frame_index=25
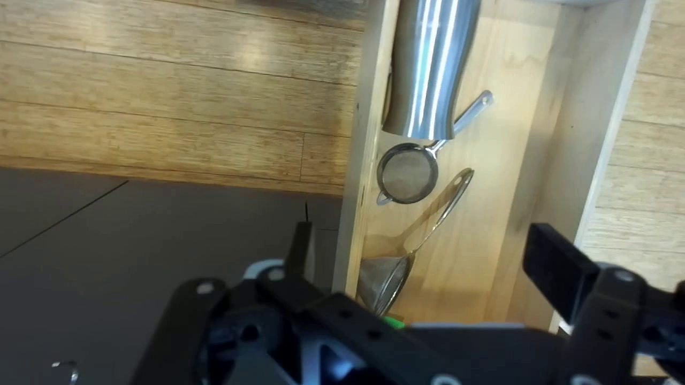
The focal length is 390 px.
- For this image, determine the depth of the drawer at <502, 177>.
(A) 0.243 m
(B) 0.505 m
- B
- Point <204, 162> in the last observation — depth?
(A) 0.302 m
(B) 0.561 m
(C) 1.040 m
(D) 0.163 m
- C
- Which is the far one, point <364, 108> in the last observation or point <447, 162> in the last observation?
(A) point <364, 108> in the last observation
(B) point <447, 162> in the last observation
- B
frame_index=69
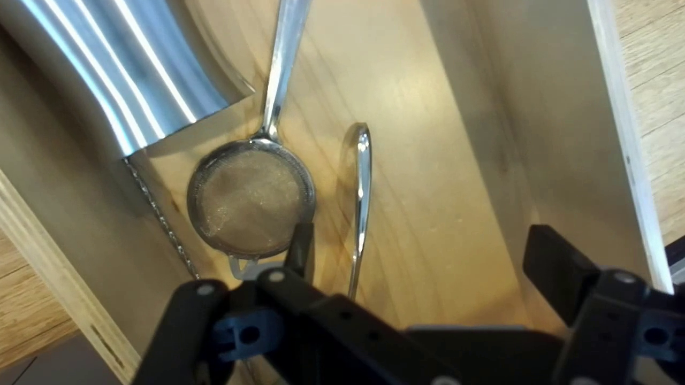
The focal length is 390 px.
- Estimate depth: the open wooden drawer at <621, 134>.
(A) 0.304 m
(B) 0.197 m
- B
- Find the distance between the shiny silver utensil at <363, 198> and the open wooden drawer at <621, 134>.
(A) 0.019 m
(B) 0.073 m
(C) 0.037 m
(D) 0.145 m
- D
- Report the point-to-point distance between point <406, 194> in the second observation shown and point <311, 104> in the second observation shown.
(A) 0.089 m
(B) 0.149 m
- A
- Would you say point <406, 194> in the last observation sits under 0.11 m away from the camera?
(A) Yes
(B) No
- B
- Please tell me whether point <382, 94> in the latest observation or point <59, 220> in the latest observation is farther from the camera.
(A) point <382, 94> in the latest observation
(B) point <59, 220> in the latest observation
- A
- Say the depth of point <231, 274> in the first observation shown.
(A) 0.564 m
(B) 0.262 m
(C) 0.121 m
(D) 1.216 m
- A
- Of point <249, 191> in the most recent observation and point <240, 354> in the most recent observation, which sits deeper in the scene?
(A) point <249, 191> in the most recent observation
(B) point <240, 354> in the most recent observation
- A
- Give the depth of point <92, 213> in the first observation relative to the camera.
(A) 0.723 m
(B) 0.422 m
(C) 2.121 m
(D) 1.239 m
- A
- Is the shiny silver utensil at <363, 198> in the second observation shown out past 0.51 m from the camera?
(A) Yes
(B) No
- B
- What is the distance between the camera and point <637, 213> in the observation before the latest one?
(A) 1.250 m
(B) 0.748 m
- A
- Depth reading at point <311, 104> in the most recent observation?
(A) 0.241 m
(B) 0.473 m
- A
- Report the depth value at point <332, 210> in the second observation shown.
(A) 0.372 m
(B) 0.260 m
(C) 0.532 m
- B
